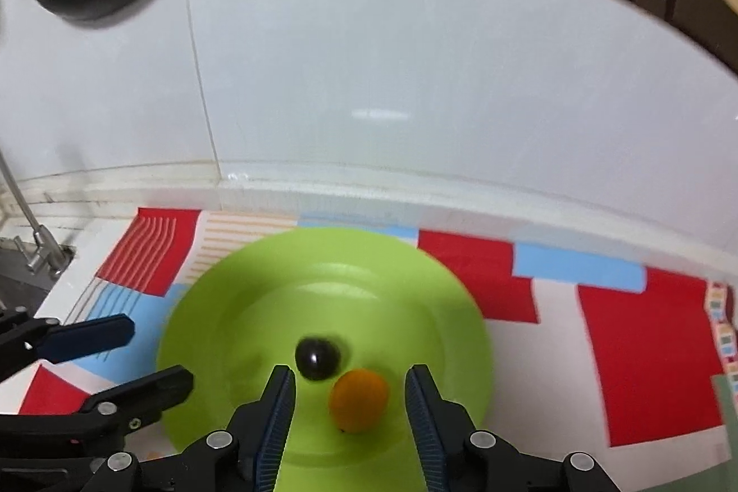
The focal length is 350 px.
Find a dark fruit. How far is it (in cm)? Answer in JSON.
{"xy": [318, 357], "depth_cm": 20.1}
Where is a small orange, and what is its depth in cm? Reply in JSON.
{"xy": [359, 398], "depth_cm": 17.7}
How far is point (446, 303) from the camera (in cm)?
23.4
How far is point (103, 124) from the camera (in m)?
0.266
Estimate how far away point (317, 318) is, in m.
0.242
